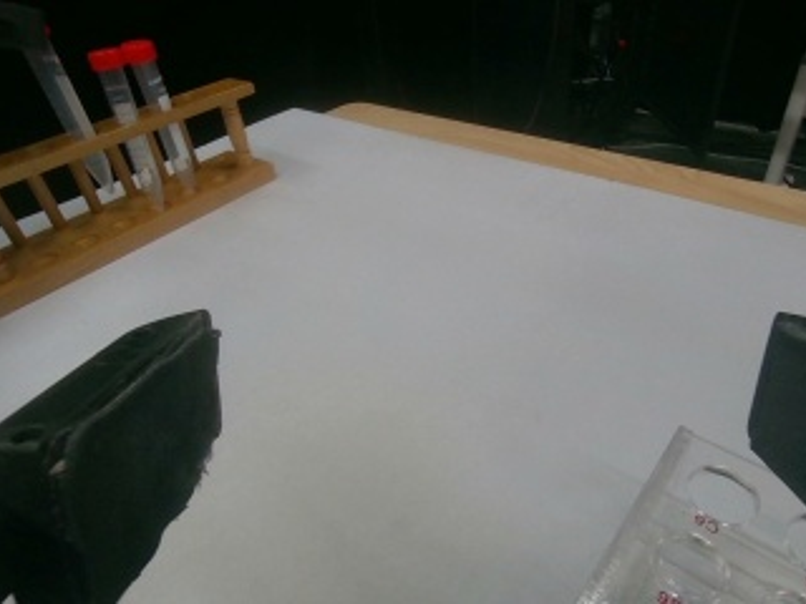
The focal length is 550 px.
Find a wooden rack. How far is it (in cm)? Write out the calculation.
Pixel: (11, 275)
Endpoints: (77, 139), (117, 258)
Span in the image = √((117 − 77)² + (258 − 139)²) = 126 px
Actual span ≈ 8.6 cm
Depth = focal length × actual span / span in the image = 550 × 8.6 / 126 = 37.5 cm
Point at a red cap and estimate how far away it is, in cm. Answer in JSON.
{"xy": [137, 49], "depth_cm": 37.5}
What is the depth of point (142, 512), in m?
0.067
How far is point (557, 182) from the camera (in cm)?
44.4
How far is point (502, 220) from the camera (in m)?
0.406
